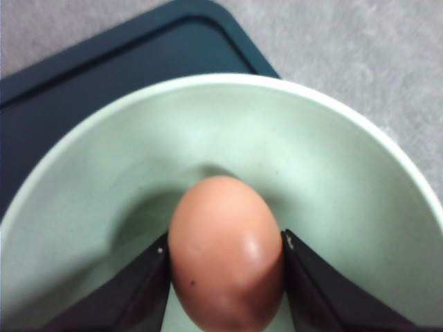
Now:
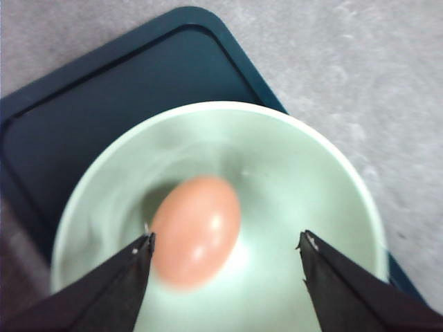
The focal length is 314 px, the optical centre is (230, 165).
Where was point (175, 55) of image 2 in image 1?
[176, 49]
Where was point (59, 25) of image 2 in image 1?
[45, 17]
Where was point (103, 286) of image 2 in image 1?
on the gripper
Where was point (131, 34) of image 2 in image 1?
[126, 24]
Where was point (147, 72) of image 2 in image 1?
[143, 67]
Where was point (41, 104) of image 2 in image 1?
[16, 101]
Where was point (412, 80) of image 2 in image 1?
out of view
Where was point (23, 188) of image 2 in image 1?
out of view
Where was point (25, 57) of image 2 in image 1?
[3, 51]
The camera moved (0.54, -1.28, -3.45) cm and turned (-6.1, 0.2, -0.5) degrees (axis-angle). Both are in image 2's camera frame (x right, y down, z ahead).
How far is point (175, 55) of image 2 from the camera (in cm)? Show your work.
In image 1: (176, 49)
Lens distortion: small
With the camera's turn undone = (176, 49) rotated by (6.1, -0.2, 0.5) degrees = (174, 9)
Parallax in y = 9 − 55 = -46 px
Pixels from centre = 9 − 165 = -156 px
Depth = (focal length × move down − pixels from centre × move ahead) / parallax = (314 × (-1.28) − (-156) × (-3.45)) / (-46) = (-401.92 − 538.2) / (-46) = -940.12 / (-46) = 20.4 cm
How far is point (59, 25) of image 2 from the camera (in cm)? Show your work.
In image 1: (45, 17)
Lens distortion: small
With the camera's turn undone = (45, 17) rotated by (6.1, -0.2, 0.5) degrees = (34, -28)
Parallax in y = -28 − 25 = -53 px
Pixels from centre = -28 − 165 = -193 px
Depth = (focal length × move down − pixels from centre × move ahead) / parallax = (314 × (-1.28) − (-193) × (-3.45)) / (-53) = (-401.92 − 665.85) / (-53) = -1067.77 / (-53) = 20.1 cm
